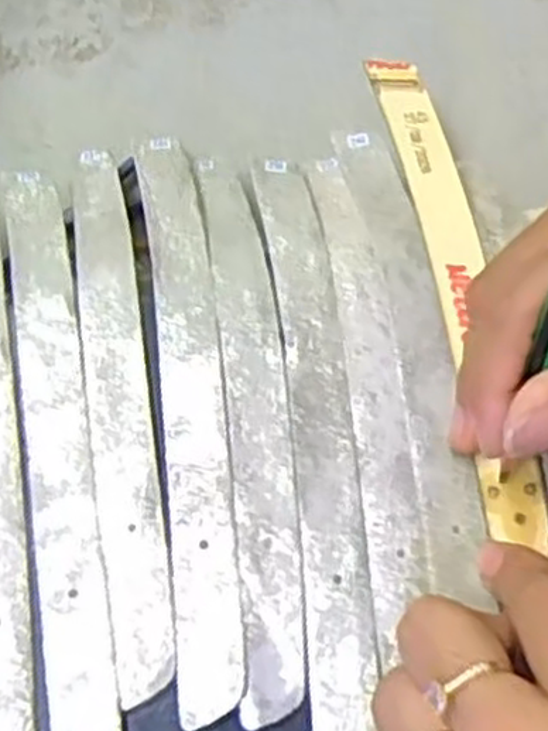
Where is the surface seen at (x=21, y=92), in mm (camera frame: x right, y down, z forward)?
(-102, -110, 388)

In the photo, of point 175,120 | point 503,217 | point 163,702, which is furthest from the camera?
point 175,120

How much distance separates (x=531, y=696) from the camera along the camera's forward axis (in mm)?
221

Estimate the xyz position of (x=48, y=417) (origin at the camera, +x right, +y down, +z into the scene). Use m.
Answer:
(-0.067, 0.015, 0.297)

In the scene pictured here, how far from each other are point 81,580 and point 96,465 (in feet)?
0.10

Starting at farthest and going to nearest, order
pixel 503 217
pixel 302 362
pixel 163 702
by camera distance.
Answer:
1. pixel 503 217
2. pixel 302 362
3. pixel 163 702

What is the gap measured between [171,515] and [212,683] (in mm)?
46

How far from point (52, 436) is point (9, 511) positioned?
0.079 feet

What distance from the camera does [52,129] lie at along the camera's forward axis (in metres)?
0.38

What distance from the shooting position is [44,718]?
0.27 meters

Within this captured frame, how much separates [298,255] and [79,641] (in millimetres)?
131

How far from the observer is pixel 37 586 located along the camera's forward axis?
28.1 cm

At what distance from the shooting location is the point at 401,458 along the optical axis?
0.961 feet

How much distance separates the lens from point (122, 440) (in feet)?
0.96

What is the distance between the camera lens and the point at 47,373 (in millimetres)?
300

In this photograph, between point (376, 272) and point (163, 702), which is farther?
point (376, 272)

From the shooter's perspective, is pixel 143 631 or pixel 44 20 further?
pixel 44 20

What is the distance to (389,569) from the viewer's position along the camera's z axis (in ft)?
0.93

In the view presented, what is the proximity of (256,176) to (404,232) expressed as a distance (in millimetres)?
58

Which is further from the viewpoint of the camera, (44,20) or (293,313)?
(44,20)

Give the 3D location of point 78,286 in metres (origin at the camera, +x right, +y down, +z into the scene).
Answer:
(-0.062, -0.025, 0.312)

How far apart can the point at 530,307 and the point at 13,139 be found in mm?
231

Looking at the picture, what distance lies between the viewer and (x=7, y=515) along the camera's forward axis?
0.940 feet
